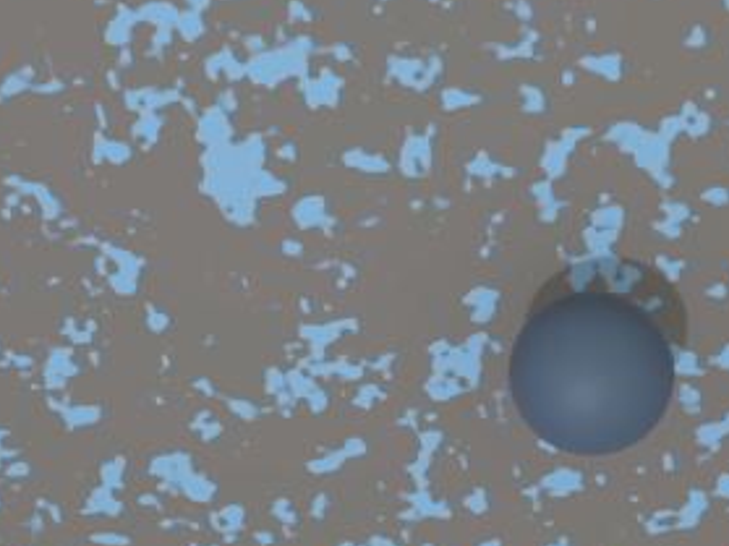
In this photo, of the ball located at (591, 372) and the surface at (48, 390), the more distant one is the surface at (48, 390).
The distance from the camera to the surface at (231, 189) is 13.1 inches.
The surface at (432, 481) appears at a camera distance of 14.0 inches.
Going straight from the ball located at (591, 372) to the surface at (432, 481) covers 2.9 inches.
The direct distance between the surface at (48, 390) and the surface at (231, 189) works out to 3.0 inches.
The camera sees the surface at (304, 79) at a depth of 12.6 inches.
